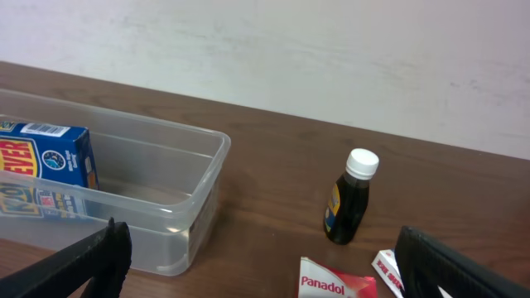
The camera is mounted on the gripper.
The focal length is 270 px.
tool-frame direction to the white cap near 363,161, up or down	down
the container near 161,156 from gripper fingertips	0.26 m
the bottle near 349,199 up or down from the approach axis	down
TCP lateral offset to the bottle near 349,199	0.09 m right
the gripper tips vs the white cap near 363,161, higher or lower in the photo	lower
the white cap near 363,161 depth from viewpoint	0.27 m
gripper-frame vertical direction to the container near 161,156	down
